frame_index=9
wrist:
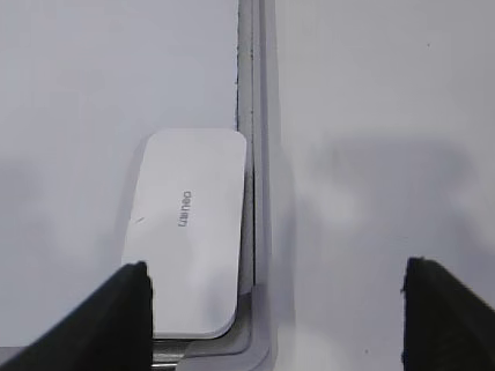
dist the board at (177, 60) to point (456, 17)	23.8 cm
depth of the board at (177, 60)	43.9 cm
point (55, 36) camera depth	46.1 cm
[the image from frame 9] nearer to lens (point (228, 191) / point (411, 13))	point (228, 191)
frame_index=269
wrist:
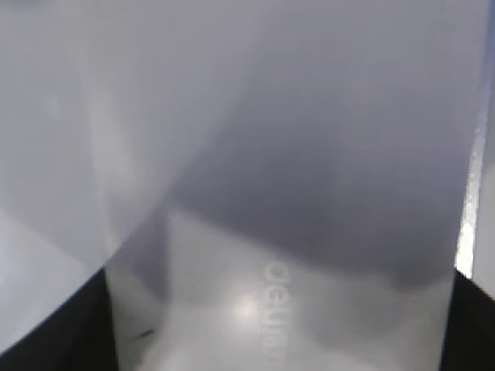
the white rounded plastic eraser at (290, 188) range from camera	9.2 cm
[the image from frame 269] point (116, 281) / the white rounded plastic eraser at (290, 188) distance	3.6 cm
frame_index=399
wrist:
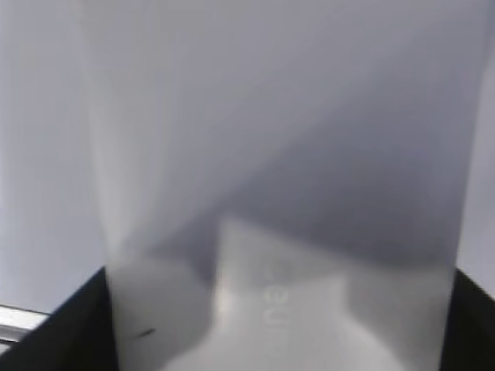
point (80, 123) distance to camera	23.1 cm
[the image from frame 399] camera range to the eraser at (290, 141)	9.0 cm
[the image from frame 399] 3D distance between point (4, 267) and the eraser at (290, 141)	21.4 cm
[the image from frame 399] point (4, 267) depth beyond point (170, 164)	17.1 cm
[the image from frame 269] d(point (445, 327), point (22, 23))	10.2 cm
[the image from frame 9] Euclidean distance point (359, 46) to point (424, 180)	13.9 cm
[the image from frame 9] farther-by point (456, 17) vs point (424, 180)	9.4 cm
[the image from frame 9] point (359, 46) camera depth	45.8 cm
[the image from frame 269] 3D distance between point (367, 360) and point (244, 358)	2.3 cm
